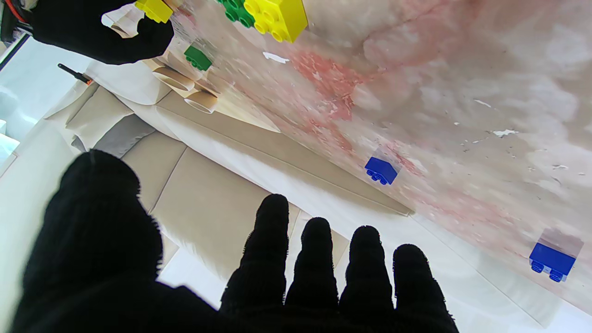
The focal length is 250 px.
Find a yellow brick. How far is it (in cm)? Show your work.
Pixel: (278, 14)
Edges: (255, 21), (307, 21)
Apparent size = 307 − 255 = 52 px
Real size ≈ 3.4 cm
Depth = focal length × real size / apparent size = 250 × 3.4 / 52 = 16.3 cm
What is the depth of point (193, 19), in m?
0.292
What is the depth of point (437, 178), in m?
0.271
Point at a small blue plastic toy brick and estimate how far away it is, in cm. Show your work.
Pixel: (549, 260)
Edges: (545, 272), (556, 250)
Apparent size = √((556 − 545)² + (272 − 250)²) = 25 px
Real size ≈ 2.5 cm
Depth = focal length × real size / apparent size = 250 × 2.5 / 25 = 25.0 cm
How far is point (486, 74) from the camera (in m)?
0.124
